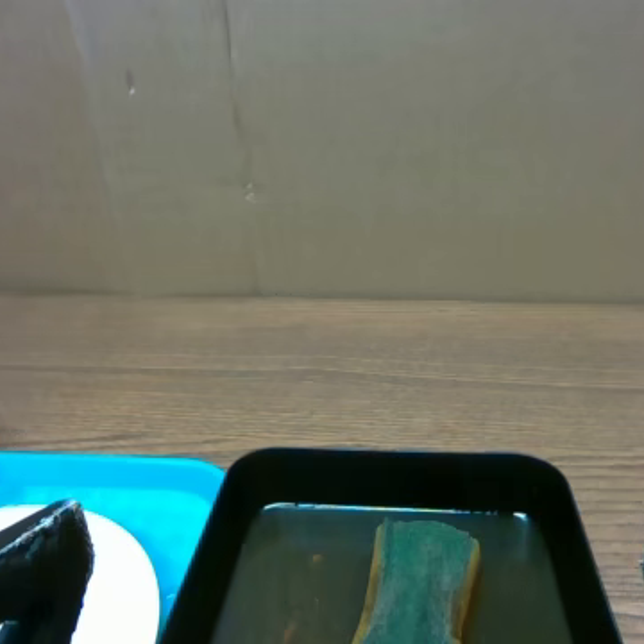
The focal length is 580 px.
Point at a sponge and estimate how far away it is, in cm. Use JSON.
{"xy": [428, 555], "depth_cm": 28.5}
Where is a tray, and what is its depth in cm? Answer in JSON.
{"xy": [152, 492], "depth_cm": 36.8}
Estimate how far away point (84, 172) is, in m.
0.603
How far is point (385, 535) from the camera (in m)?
0.300
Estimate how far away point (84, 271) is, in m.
0.659
